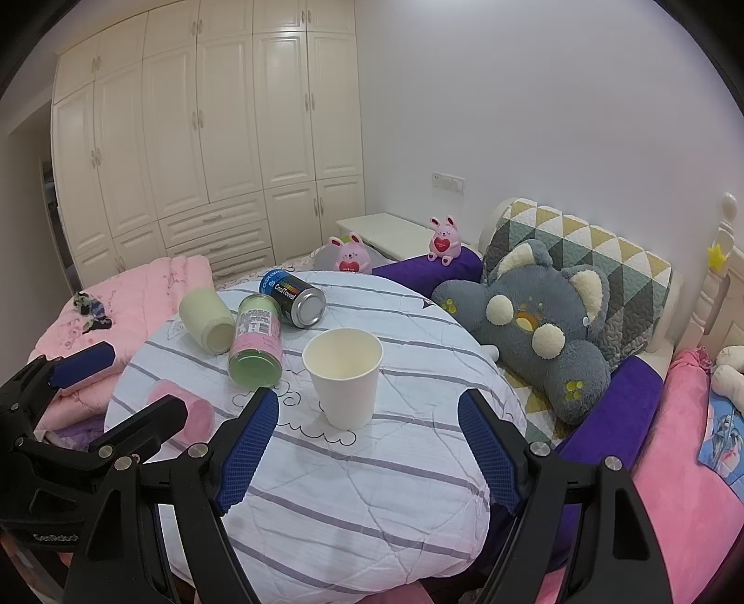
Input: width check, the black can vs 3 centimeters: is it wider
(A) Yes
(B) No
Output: A
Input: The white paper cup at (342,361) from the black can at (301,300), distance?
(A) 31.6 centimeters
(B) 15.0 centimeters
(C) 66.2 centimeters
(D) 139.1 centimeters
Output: B
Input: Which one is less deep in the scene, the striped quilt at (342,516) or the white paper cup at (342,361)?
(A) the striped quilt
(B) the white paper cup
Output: A
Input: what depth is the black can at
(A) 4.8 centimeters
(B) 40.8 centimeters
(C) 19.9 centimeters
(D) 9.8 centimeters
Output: B
